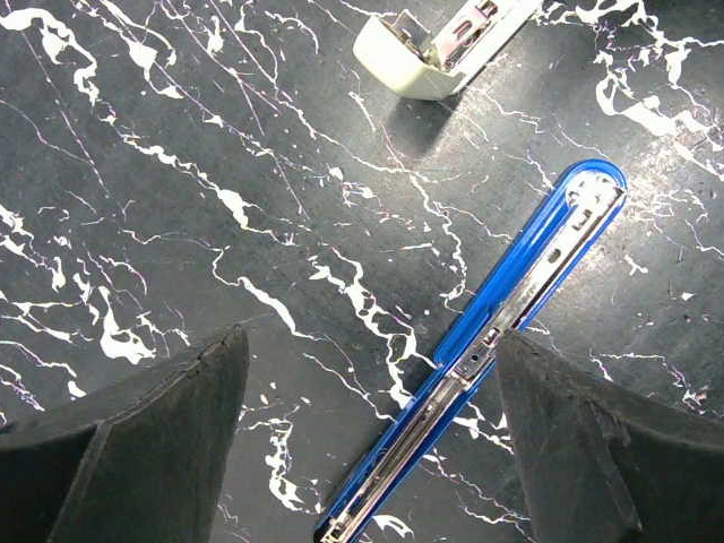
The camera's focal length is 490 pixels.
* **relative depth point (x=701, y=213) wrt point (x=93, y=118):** -5.0 cm
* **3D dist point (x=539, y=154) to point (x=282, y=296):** 17.8 cm
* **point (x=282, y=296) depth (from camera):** 31.5 cm
